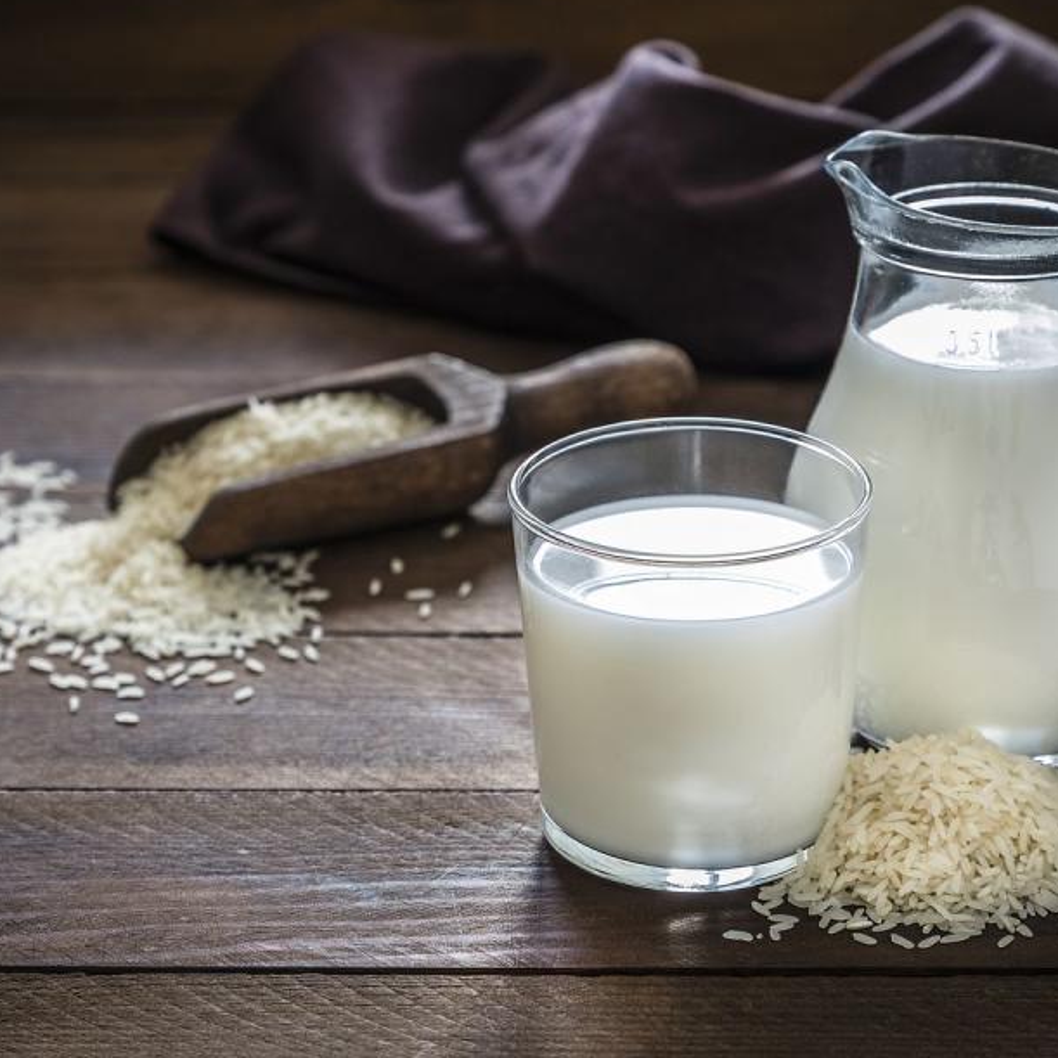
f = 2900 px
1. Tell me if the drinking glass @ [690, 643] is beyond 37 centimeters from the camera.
Yes.
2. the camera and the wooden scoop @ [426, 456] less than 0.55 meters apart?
No.
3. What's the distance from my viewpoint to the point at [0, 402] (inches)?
38 inches.
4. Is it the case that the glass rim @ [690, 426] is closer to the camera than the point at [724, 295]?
Yes.
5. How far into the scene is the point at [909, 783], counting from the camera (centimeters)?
68 centimeters.
